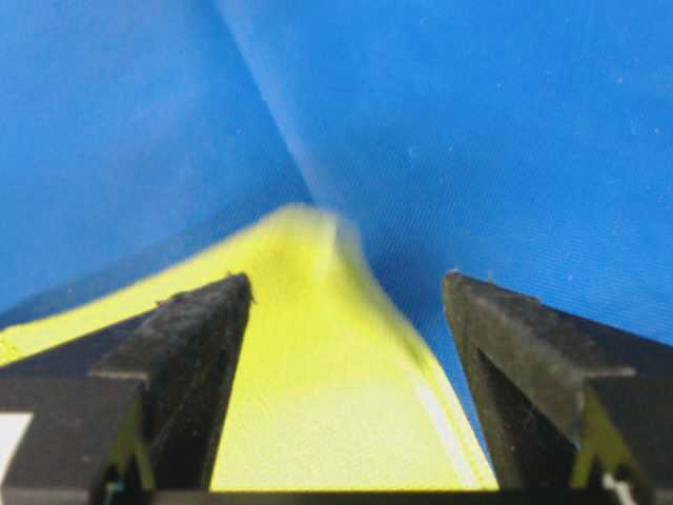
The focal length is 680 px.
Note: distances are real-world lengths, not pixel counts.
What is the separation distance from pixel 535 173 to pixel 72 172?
18.0 cm

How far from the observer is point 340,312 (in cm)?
25.4

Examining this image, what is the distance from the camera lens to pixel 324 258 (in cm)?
25.8

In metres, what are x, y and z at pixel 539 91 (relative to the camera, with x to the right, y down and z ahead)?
(0.082, -0.068, 0.271)

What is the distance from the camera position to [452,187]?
0.263 meters

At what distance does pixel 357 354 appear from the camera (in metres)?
0.251

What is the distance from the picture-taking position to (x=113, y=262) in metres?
0.258

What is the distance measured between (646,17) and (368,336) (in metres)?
0.176

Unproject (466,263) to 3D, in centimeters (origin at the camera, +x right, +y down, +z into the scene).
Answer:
(5.0, 0.0, 25.7)

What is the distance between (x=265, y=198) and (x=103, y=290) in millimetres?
70

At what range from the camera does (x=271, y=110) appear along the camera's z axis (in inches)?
10.64

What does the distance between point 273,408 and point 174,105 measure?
125mm

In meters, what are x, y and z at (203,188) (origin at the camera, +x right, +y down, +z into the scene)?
(-0.050, -0.028, 0.264)

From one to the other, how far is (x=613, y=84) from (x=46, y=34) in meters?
0.230

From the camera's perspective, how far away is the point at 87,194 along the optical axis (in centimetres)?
26.4

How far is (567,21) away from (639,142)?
59mm

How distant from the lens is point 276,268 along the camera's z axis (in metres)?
0.258

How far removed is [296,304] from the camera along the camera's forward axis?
0.255 meters
